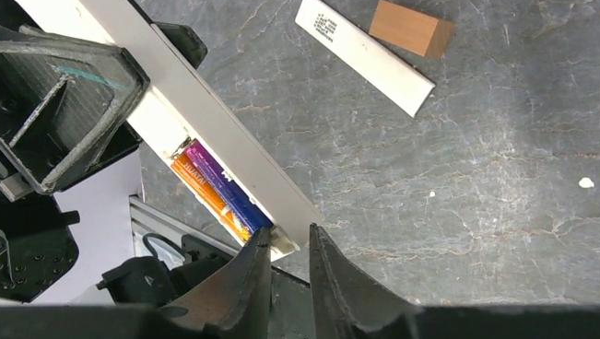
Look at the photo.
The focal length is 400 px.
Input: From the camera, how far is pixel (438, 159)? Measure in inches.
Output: 11.8 in
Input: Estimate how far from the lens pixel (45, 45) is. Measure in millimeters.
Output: 142 mm
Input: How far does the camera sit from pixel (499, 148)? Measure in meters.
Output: 0.267 m
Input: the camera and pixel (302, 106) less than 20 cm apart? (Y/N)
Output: N
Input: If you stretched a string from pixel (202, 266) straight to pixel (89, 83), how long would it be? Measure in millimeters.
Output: 404 mm
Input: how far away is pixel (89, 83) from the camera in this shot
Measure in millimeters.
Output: 142 mm
